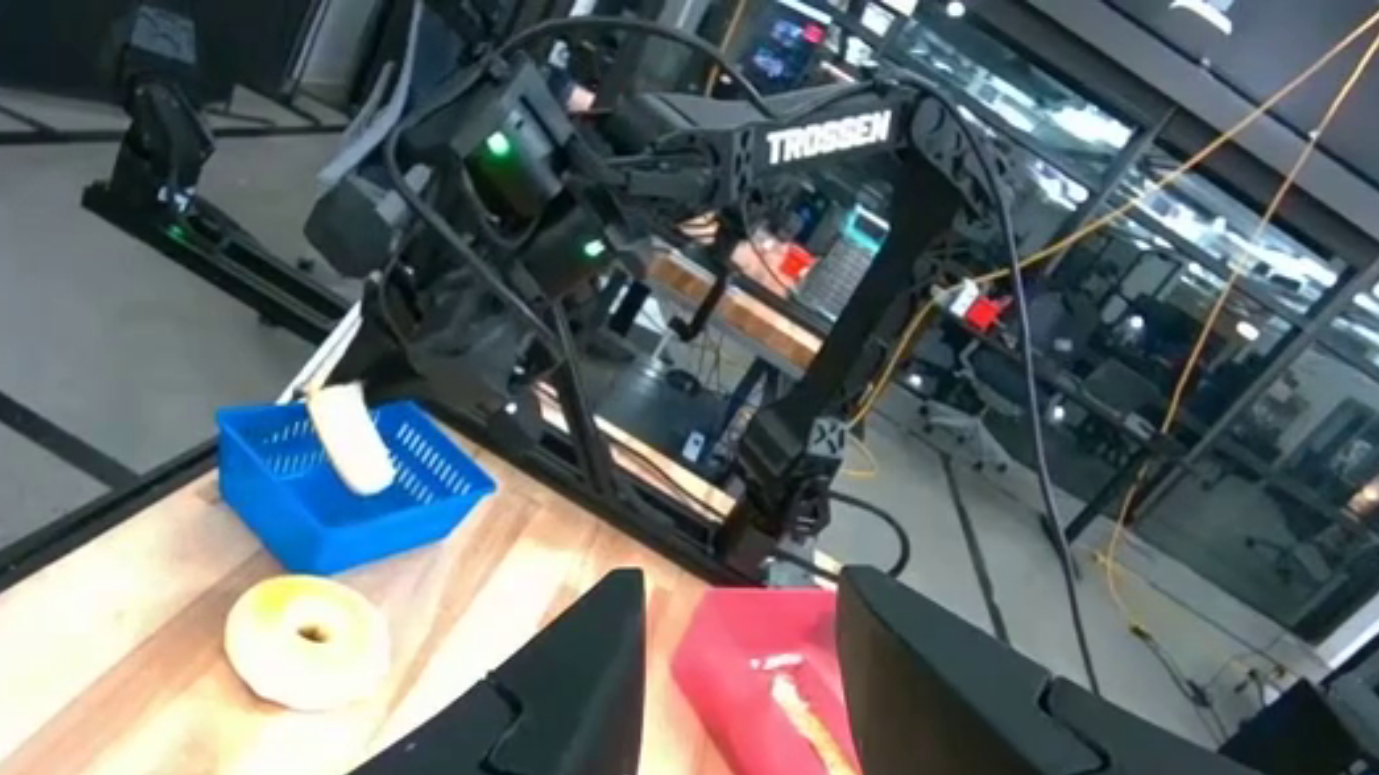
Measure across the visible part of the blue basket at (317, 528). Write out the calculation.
Physical size ≈ 16.8 cm
Edges: (223, 492), (491, 481)
Size in pixels = √((491 - 223)² + (492 - 481)²) = 268 px
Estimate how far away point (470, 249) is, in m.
0.466
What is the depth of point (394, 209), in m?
0.447
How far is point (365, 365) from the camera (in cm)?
51.5
